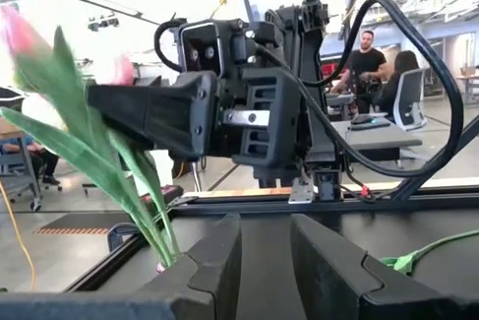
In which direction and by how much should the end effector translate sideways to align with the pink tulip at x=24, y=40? Left: 4.6 inches
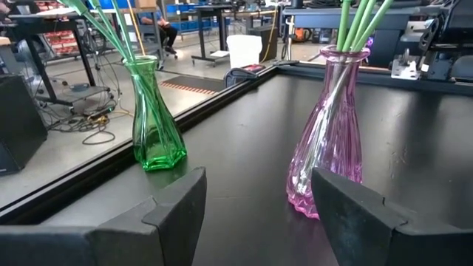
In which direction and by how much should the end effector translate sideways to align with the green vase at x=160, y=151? Left: 4.2 inches
